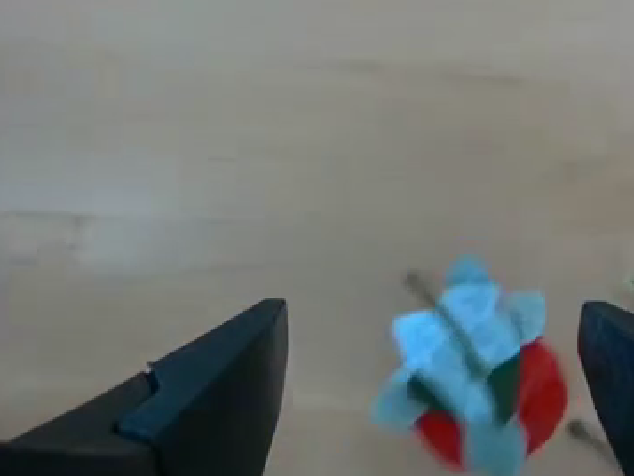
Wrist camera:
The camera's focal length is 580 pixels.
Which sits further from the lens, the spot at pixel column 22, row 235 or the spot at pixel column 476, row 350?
the spot at pixel column 22, row 235
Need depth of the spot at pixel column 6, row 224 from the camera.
14.4 centimeters
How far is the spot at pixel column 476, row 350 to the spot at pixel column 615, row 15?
7.2 centimeters
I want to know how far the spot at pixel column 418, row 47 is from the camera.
11.6 centimeters
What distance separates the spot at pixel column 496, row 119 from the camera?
11.6 centimeters
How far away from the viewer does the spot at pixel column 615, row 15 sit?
10.7 centimeters
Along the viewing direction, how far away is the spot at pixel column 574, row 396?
12.4 centimeters
